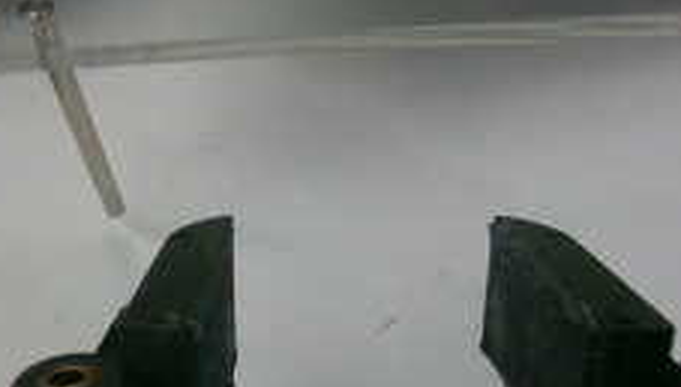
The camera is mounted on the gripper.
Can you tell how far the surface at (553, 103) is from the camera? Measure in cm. 20.7 centimeters
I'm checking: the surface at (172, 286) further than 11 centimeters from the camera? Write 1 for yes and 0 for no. 0
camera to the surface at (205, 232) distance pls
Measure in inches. 3.7 inches
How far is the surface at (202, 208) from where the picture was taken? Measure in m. 0.205 meters
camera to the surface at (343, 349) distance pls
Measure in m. 0.160 meters
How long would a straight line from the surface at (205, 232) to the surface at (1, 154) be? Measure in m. 0.192 meters
